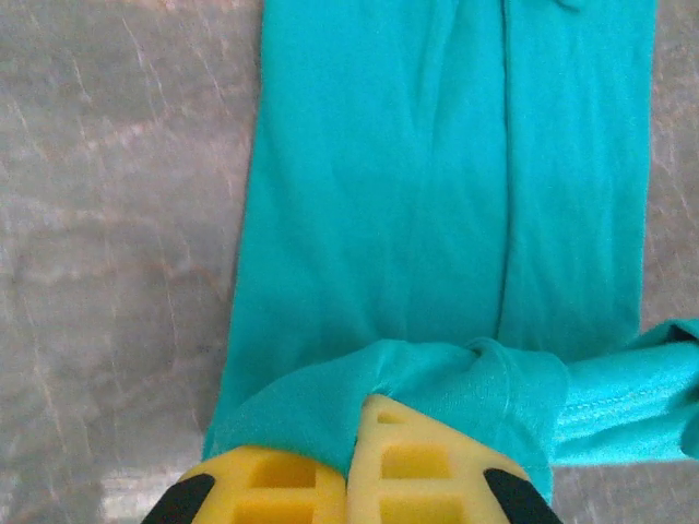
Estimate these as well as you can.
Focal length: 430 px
Which sits in front relative to the camera, the surface at [694, 289] or the teal cloth at pixel [437, 218]? Answer in a sentence.
Answer: Weighing the surface at [694, 289] against the teal cloth at pixel [437, 218] for camera distance, the nearer is the teal cloth at pixel [437, 218].
I need to know if the surface at [547, 154] is closer than 20 inches to the camera. Yes or no?
Answer: Yes
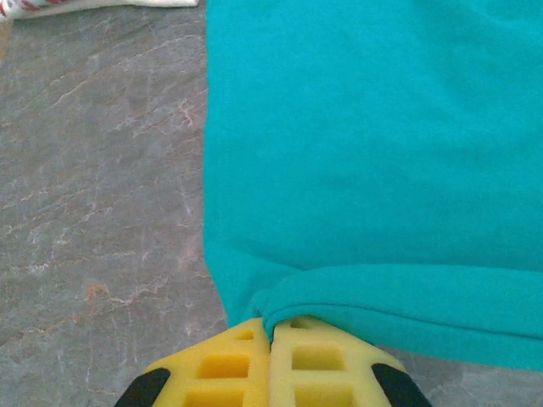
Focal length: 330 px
Which sits in front relative to the camera, the bench at pixel [102, 170] or the surface at [237, 298]? Answer in a sentence.
Answer: Weighing the bench at pixel [102, 170] against the surface at [237, 298] for camera distance, the nearer is the surface at [237, 298].
I need to know if the teal cloth at pixel [373, 153] is closer than 3 inches to the camera. Yes or no?
Answer: No
